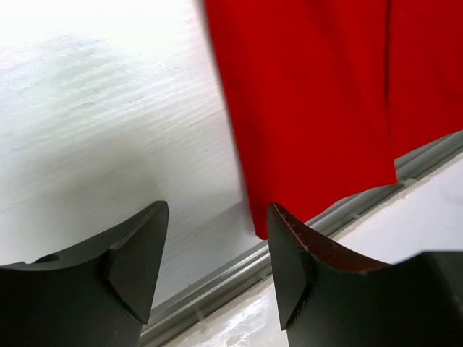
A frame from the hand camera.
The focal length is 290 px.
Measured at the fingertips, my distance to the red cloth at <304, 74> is 8.9 centimetres.
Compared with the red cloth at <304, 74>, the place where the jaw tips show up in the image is lower.
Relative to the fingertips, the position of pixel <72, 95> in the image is higher.
